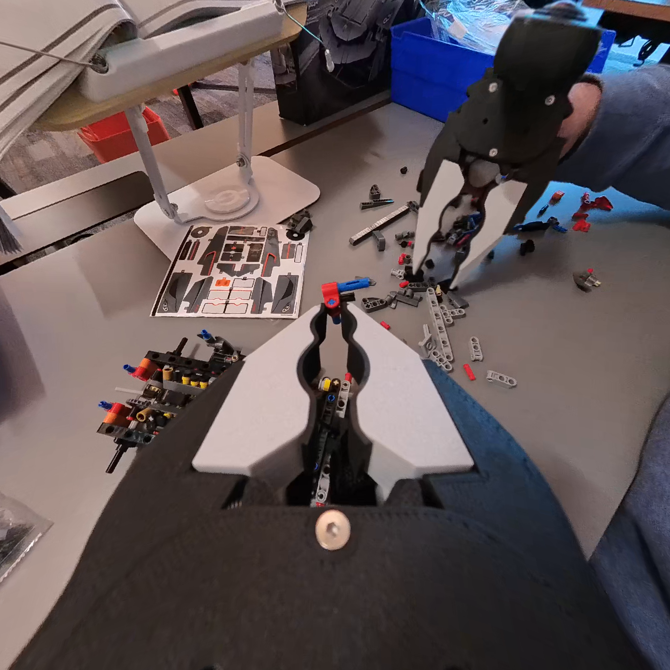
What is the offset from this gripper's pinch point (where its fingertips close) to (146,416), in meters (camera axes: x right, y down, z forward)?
(-0.142, 0.076, 0.059)

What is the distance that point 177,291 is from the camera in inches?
12.41

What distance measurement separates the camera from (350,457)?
0.647 ft

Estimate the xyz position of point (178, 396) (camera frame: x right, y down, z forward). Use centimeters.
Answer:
(-12.4, 4.9, 22.2)

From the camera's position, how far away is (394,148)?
473 millimetres

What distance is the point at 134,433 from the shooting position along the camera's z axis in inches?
8.36

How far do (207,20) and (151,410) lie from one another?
1.085ft

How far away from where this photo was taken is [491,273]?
321 millimetres

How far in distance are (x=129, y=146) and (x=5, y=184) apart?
62.4cm

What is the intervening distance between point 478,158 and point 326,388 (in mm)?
229

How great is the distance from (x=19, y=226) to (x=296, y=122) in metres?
0.462

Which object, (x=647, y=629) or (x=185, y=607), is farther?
(x=647, y=629)

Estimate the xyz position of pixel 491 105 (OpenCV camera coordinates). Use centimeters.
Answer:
(11.9, -17.4, 21.3)

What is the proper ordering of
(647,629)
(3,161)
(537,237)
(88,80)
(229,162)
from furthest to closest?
(3,161) > (229,162) > (537,237) > (88,80) > (647,629)

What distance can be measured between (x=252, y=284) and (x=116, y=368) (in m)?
0.155

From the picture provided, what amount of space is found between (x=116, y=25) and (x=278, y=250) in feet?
0.671

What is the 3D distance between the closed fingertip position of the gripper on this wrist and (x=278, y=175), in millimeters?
374

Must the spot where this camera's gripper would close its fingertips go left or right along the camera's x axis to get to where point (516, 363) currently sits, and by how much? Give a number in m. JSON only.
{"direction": "right", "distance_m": 0.170}

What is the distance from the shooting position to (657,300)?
29.5 centimetres

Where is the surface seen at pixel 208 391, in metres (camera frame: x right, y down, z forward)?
(-0.037, 0.017, 0.083)

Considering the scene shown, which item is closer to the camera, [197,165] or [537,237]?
[537,237]

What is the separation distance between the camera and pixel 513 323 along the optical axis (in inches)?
11.24

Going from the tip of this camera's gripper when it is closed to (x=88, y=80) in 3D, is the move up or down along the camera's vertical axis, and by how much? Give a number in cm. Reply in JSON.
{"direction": "up", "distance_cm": 16.1}

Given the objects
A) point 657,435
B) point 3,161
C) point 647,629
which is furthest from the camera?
point 3,161

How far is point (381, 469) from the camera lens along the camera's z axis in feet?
0.226

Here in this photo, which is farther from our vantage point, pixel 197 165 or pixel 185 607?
pixel 197 165

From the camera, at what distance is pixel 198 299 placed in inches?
12.19
